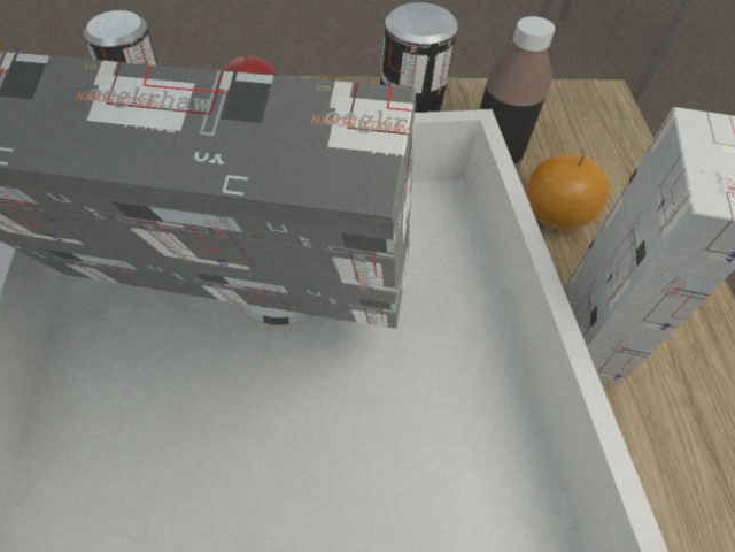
how far between the bottle seen at (520, 84) and the can seen at (419, 52)
Reply in plain English. The estimated distance from the can seen at (419, 52) to the bottle seen at (520, 84) is 9.3 cm.
how far between the spot at (139, 539) and the box seen at (152, 170)
Reply in plain English. The estimated distance from the box seen at (152, 170) to the spot at (139, 539) is 25.0 cm.
how far between the spot at (482, 51) and the spot at (616, 301)
Reply in plain English. The estimated distance from the spot at (616, 301) to the spot at (482, 51) is 193.0 cm.
how far between the spot at (370, 385) and the spot at (107, 147)
Reply in plain English. The estimated distance from the spot at (107, 147) to the spot at (370, 385) is 26.0 cm.
how far between the spot at (332, 243) and the spot at (115, 457)
Reply in plain English. The estimated distance from the spot at (115, 457) to the spot at (332, 243) is 24.7 cm.
Estimate the camera's range to the spot at (332, 243). Reply in plain English. From the lens, the spot at (332, 243) is about 24.3 cm away.
For this image, is the camera closer to the spot at (482, 51) or not, when compared with the can seen at (419, 52)? Answer yes or no. no
